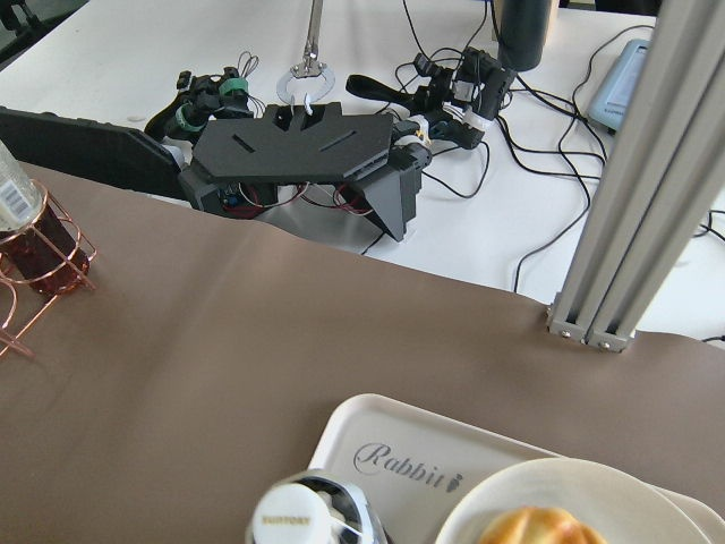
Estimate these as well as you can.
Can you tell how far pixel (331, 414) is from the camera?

45.6cm

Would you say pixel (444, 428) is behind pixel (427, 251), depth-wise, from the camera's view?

no

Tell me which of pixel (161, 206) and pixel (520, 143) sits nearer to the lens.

pixel (161, 206)

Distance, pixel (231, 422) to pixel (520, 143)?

55.8cm

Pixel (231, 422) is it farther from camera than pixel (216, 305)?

no

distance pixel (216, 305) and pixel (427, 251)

27.6cm

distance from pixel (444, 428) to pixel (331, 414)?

9.8cm

